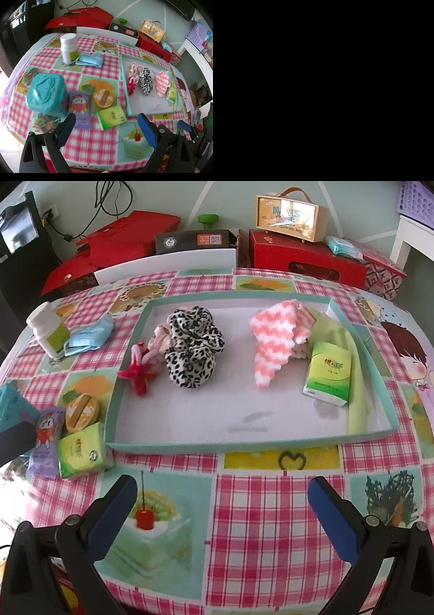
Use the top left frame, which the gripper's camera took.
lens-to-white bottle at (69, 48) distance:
0.20 m
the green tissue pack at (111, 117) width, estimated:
0.05 m
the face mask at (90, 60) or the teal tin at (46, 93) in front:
the teal tin
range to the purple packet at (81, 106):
0.19 m
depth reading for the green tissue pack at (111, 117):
0.18 m
